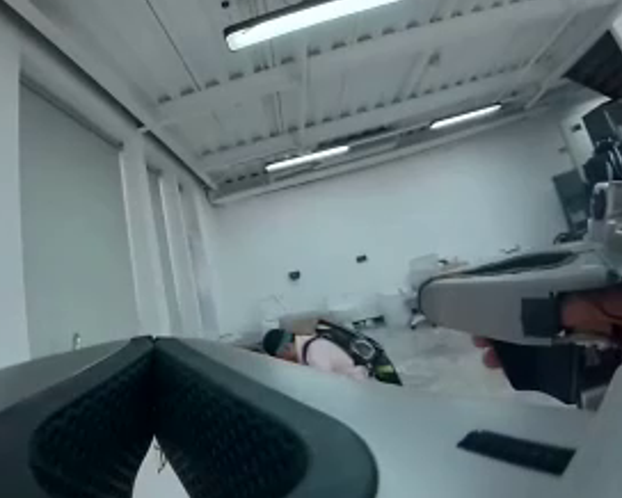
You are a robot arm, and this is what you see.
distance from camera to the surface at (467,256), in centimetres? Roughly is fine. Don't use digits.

Five hundred twelve centimetres.

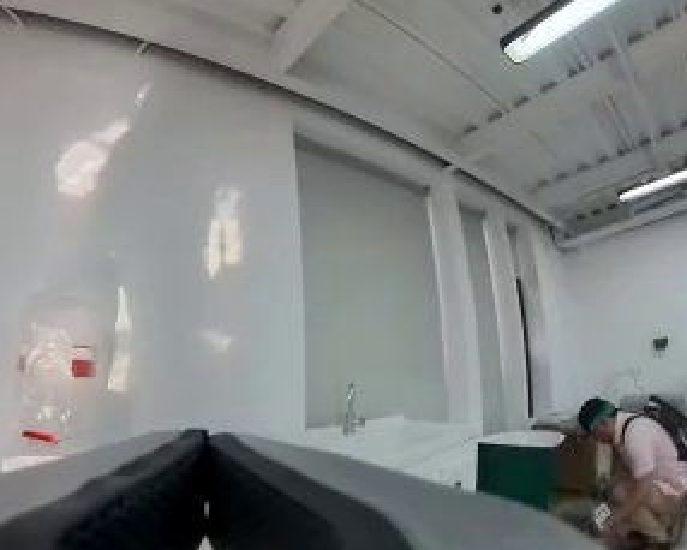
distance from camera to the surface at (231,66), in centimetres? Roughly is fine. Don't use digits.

One hundred eighty-one centimetres.

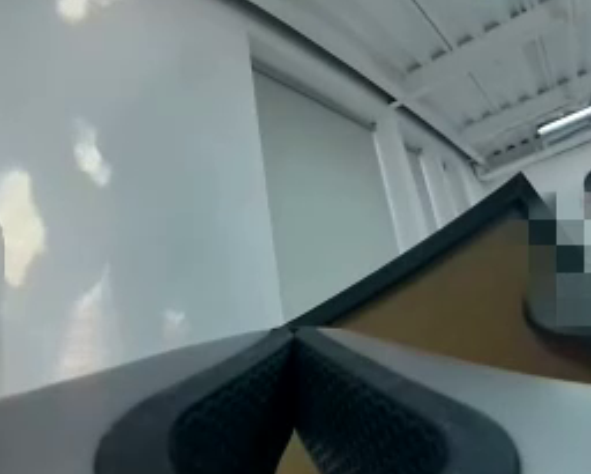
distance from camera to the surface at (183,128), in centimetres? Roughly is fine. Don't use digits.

One hundred twenty-one centimetres.

